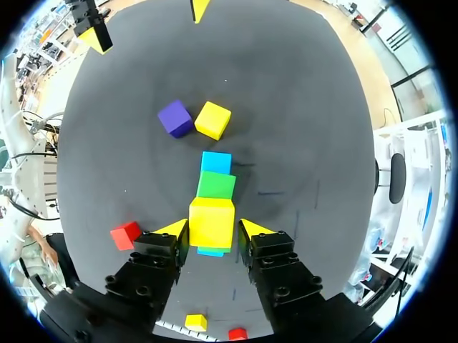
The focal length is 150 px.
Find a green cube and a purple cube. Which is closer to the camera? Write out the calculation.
Green cube: pixel (215, 185), depth: about 12.4 cm
Purple cube: pixel (174, 116), depth: about 15.6 cm
Comparison: 12.4 < 15.6
Closer: green cube
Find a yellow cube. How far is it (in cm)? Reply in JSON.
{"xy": [212, 121], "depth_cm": 15.5}
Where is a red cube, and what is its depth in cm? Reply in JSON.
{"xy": [124, 234], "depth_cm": 15.0}
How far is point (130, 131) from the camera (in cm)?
18.4
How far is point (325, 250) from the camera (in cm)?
18.1
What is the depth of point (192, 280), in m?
0.179
